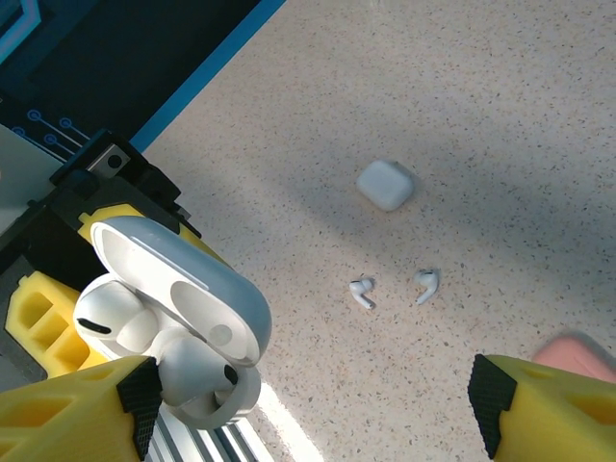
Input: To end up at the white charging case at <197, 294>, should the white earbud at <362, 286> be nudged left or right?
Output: Left.
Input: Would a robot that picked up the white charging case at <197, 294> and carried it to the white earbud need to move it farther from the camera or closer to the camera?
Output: Farther.
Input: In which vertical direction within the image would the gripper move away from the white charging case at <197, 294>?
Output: Down.
